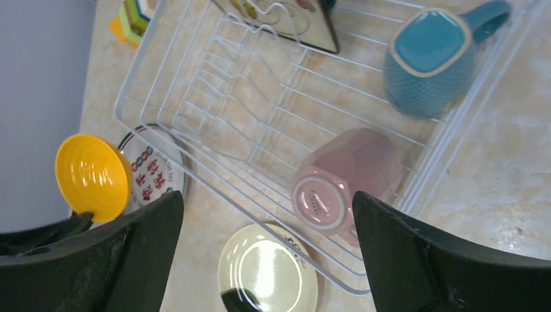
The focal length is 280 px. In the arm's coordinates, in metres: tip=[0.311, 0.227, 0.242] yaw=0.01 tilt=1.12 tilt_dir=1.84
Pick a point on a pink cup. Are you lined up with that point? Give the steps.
Pink cup: at (355, 165)
Spot straight below the gripper: (320, 201)
Error right in the picture ≈ 0.026 m
Error up in the picture ≈ 0.029 m
Picture right, in the arm's axes = (cos(yaw), sin(yaw)) = (cos(0.01), sin(0.01)) = (1.000, 0.010)
Picture up, in the arm's axes = (-sin(yaw), cos(yaw)) = (-0.010, 1.000)
Move = error right × picture right + error up × picture up = 0.026 × (1.000, 0.010) + 0.029 × (-0.010, 1.000) = (0.026, 0.029) m
New position = tip + move = (0.311, 0.227) + (0.026, 0.029) = (0.337, 0.256) m
Distance to move = √(0.026² + 0.029²) = 0.039 m
Lined up (within 0.02 m)? 0.039 ≥ 0.02, so no
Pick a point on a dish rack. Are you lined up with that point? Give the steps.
Dish rack: at (257, 97)
Spot straight below the gripper: (320, 201)
Error right in the picture ≈ -0.137 m
Error up in the picture ≈ 0.161 m
Picture right, in the arm's axes = (cos(yaw), sin(yaw)) = (cos(0.01), sin(0.01)) = (1.000, 0.010)
Picture up, in the arm's axes = (-sin(yaw), cos(yaw)) = (-0.010, 1.000)
Move = error right × picture right + error up × picture up = -0.137 × (1.000, 0.010) + 0.161 × (-0.010, 1.000) = (-0.139, 0.160) m
New position = tip + move = (0.311, 0.227) + (-0.139, 0.160) = (0.172, 0.387) m
Distance to move = √((-0.139)² + 0.160²) = 0.212 m
Lined up (within 0.02 m)? 0.212 ≥ 0.02, so no
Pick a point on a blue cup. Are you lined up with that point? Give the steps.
Blue cup: at (431, 52)
Spot straight below the gripper: (320, 201)
Error right in the picture ≈ 0.089 m
Error up in the picture ≈ 0.109 m
Picture right, in the arm's axes = (cos(yaw), sin(yaw)) = (cos(0.01), sin(0.01)) = (1.000, 0.010)
Picture up, in the arm's axes = (-sin(yaw), cos(yaw)) = (-0.010, 1.000)
Move = error right × picture right + error up × picture up = 0.089 × (1.000, 0.010) + 0.109 × (-0.010, 1.000) = (0.088, 0.110) m
New position = tip + move = (0.311, 0.227) + (0.088, 0.110) = (0.399, 0.337) m
Distance to move = √(0.088² + 0.110²) = 0.141 m
Lined up (within 0.02 m)? 0.141 ≥ 0.02, so no
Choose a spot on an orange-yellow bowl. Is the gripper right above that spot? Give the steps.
Orange-yellow bowl: at (92, 167)
Spot straight below the gripper: (320, 201)
Error right in the picture ≈ -0.336 m
Error up in the picture ≈ 0.049 m
Picture right, in the arm's axes = (cos(yaw), sin(yaw)) = (cos(0.01), sin(0.01)) = (1.000, 0.010)
Picture up, in the arm's axes = (-sin(yaw), cos(yaw)) = (-0.010, 1.000)
Move = error right × picture right + error up × picture up = -0.336 × (1.000, 0.010) + 0.049 × (-0.010, 1.000) = (-0.336, 0.046) m
New position = tip + move = (0.311, 0.227) + (-0.336, 0.046) = (-0.025, 0.273) m
Distance to move = √((-0.336)² + 0.046²) = 0.339 m
Lined up (within 0.02 m)? 0.339 ≥ 0.02, so no
